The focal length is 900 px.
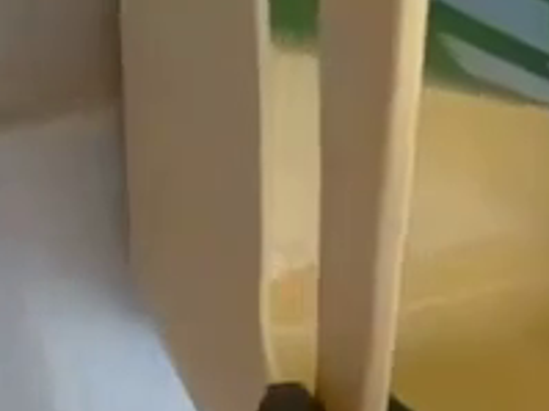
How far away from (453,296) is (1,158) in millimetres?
123

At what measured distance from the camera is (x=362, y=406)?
3.51 inches

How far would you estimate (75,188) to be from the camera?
19.1 centimetres

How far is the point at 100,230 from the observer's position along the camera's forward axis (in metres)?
0.197

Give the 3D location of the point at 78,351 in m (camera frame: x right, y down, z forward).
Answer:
(-0.044, 0.033, 0.201)

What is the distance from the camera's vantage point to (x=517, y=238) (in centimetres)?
24.3

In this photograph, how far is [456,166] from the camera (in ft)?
0.756

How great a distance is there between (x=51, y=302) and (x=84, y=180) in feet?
0.091

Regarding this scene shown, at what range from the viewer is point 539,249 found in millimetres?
247

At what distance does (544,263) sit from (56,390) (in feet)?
0.445

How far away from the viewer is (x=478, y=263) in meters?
0.240

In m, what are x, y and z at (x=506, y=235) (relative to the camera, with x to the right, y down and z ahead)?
(0.062, 0.008, 0.242)

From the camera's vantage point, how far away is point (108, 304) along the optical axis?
0.202 m

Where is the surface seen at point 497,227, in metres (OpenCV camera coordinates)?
(0.059, 0.006, 0.240)

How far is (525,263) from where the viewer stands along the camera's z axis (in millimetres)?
247
